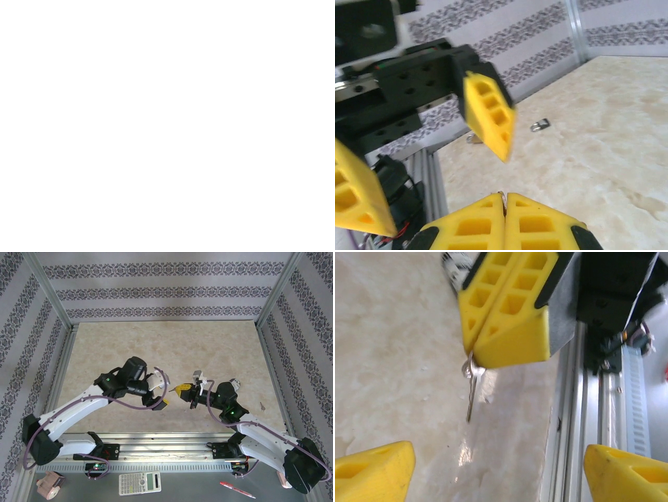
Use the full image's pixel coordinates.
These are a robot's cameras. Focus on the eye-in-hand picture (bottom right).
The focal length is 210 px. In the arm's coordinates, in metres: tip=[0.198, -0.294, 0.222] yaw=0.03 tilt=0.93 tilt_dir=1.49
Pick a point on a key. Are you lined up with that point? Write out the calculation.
Key: pixel (472, 393)
Where the gripper would land if it went straight down: (477, 471)
Offset right in the image ≈ -0.014 m
Offset up in the image ≈ 0.110 m
Image right, in the arm's axes = (cos(yaw), sin(yaw)) = (cos(0.03), sin(0.03)) = (1.000, 0.030)
Image up, in the arm's axes = (-sin(yaw), cos(yaw)) = (-0.030, 1.000)
Move = offset right × image right + offset up × image up = -0.014 × (1.000, 0.030) + 0.110 × (-0.030, 1.000) = (-0.017, 0.110) m
New position = tip + move = (0.198, -0.294) + (-0.017, 0.110) = (0.181, -0.184) m
Length of the move = √((-0.017)² + 0.110²) = 0.111 m
Lined up (within 0.02 m)? 0.111 ≥ 0.02, so no
